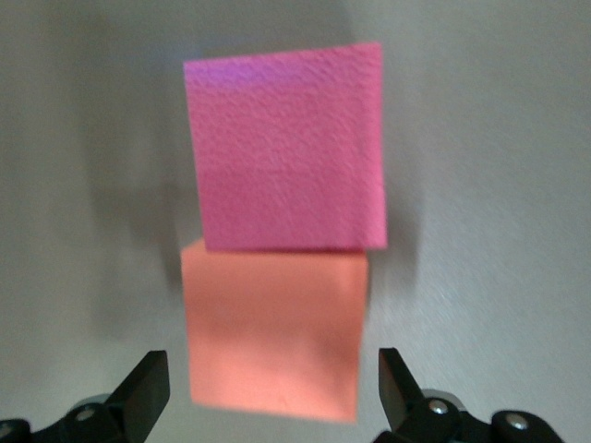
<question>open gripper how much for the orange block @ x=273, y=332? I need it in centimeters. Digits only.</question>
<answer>6.6</answer>
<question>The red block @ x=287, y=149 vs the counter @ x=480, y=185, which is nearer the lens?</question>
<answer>red block</answer>
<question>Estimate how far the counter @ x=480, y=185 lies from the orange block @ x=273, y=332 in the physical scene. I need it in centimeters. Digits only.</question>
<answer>11.0</answer>
